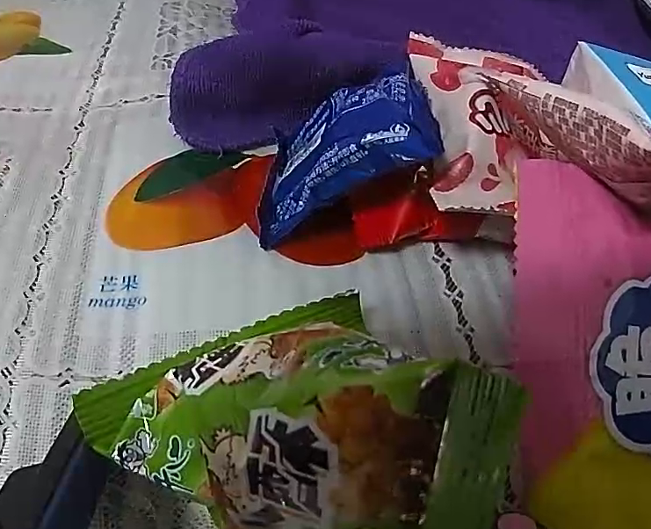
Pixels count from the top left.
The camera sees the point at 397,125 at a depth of 139mm.
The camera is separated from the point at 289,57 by 171mm.
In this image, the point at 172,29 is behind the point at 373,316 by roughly 95mm.
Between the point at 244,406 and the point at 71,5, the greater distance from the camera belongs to the point at 71,5.
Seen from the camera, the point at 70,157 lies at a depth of 175mm.
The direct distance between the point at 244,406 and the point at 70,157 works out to 138mm.
